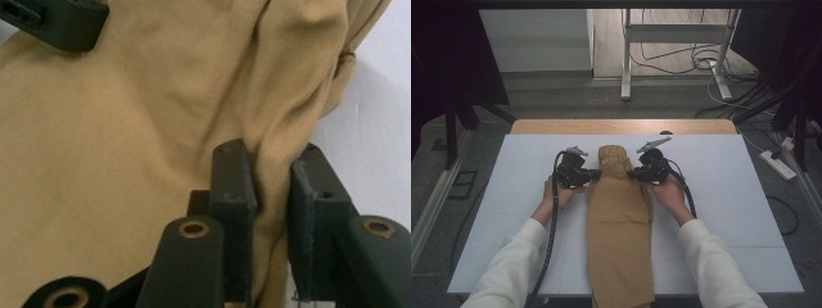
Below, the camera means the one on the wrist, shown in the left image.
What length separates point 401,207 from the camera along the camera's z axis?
12.7cm

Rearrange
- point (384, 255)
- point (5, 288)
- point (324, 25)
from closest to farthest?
point (384, 255) → point (324, 25) → point (5, 288)

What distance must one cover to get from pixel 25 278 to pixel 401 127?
143mm

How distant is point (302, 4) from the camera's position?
0.271ft

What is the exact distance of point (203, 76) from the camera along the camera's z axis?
0.100 m

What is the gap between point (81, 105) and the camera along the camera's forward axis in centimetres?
14.6

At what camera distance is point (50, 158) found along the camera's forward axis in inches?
5.47

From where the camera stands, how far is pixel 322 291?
0.255 feet

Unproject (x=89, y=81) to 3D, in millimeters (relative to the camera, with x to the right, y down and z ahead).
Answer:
(-45, -28, 148)

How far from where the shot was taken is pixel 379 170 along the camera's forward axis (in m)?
0.135

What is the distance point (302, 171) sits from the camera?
8.4 centimetres

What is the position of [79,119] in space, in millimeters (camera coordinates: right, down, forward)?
(-47, -13, 144)

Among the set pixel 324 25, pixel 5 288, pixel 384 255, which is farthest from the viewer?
pixel 5 288

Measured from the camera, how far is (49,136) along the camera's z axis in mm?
144

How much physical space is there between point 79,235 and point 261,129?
71 millimetres

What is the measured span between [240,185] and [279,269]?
0.088 ft

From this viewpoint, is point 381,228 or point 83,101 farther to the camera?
point 83,101

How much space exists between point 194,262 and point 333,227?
3.1cm

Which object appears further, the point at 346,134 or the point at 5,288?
the point at 346,134

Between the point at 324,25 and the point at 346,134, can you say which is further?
the point at 346,134

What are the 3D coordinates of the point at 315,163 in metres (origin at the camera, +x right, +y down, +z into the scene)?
(0.027, 0.002, 0.088)

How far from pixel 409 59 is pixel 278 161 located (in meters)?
0.103
